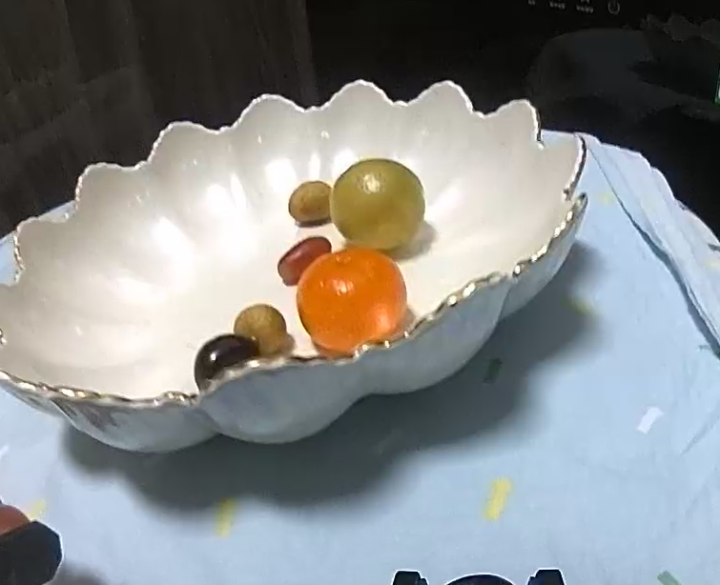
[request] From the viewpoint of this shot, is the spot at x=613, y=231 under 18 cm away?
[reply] no
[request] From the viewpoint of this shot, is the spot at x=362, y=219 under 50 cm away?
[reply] yes
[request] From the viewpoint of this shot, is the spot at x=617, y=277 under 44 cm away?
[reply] yes
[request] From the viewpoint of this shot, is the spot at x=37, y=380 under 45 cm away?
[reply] yes
